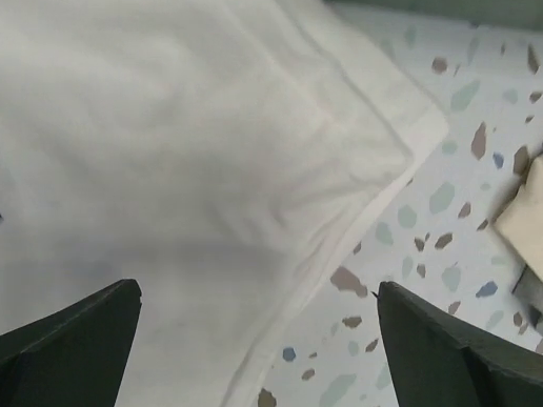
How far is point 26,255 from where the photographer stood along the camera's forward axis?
0.166m

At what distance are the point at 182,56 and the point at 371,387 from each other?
0.220 metres

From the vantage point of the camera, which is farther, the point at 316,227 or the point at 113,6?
the point at 316,227

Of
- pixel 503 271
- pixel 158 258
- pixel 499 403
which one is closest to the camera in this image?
pixel 499 403

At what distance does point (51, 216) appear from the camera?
0.544 ft

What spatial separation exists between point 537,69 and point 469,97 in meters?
0.055

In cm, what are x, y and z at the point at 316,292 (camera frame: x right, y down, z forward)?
(2.4, 4.9, 22.1)

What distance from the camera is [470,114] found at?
234 mm

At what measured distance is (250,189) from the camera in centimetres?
19.5

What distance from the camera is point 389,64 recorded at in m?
0.208

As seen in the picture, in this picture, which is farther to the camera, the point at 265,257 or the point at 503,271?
the point at 503,271

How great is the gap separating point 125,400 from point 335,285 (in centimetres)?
12.1

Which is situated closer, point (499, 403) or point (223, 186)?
point (499, 403)

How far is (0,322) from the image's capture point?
0.167 metres

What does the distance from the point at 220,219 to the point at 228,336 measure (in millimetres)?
62

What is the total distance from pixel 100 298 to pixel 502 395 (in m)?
0.104

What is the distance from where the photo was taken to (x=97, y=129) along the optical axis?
0.543ft

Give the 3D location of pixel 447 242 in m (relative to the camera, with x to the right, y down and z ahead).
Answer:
(0.109, 0.024, 0.250)

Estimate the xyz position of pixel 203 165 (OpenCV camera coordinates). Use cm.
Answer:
(-3.0, -1.7, 18.4)

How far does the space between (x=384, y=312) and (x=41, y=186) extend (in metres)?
0.138

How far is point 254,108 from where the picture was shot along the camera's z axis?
18.7 cm

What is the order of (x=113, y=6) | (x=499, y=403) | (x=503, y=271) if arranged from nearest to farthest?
(x=499, y=403), (x=113, y=6), (x=503, y=271)

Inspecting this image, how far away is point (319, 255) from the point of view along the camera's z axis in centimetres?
21.7
